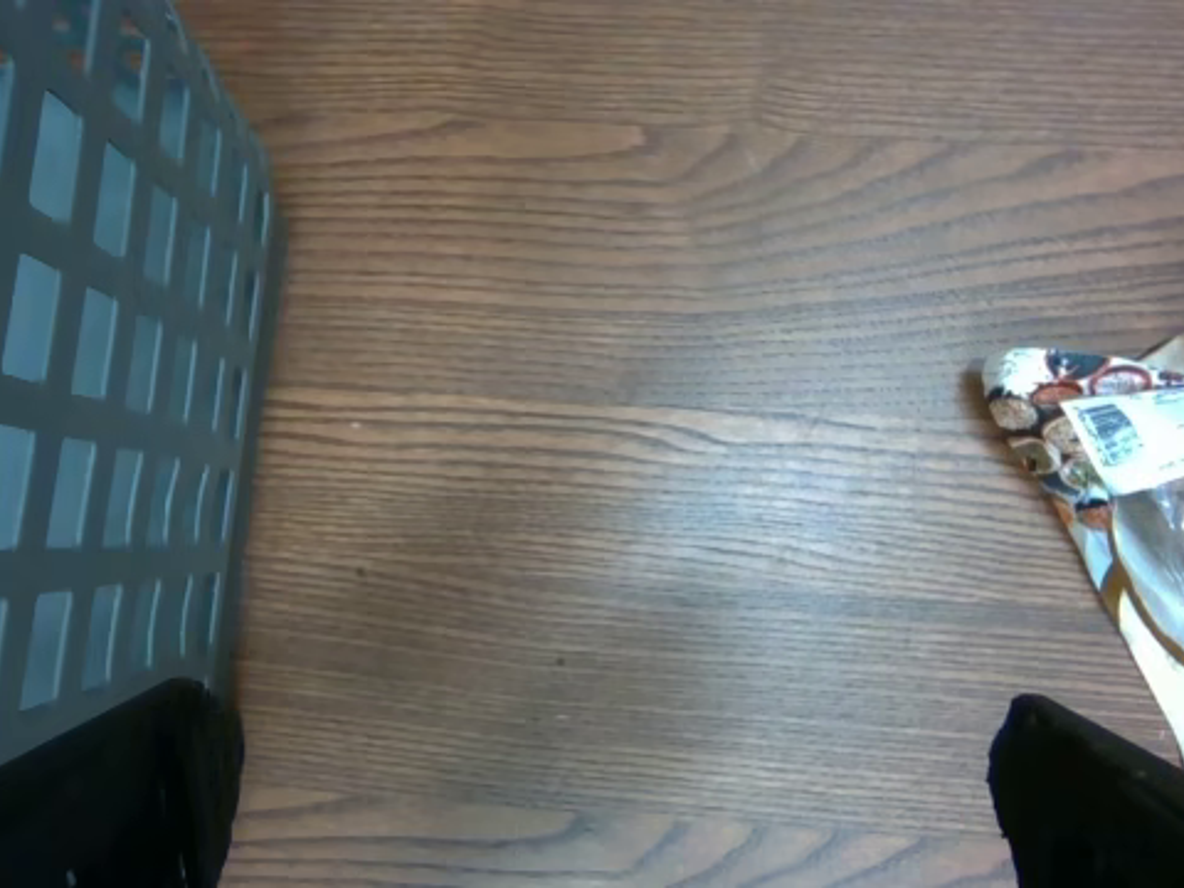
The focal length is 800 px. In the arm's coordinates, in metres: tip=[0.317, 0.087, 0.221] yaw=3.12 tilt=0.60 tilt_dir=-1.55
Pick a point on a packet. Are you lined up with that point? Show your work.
Packet: at (1182, 442)
Spot straight below the gripper: (621, 609)
Offset right in the picture ≈ 0.227 m
Offset up in the picture ≈ 0.069 m
Picture right, in the arm's axes = (cos(yaw), sin(yaw)) = (cos(3.12), sin(3.12)) = (-1.000, 0.022)
Picture up, in the arm's axes = (-sin(yaw), cos(yaw)) = (-0.022, -1.000)
Move = offset right · picture right + offset up · picture up = 0.227 · (-1.000, 0.022) + 0.069 · (-0.022, -1.000) = (-0.229, -0.064) m
Target = tip + move = (0.317, 0.087) + (-0.229, -0.064) = (0.088, 0.023) m
Length of the move = √((-0.229)² + (-0.064)²) = 0.238 m
Lined up (within 0.02 m)? 0.238 ≥ 0.02, so no
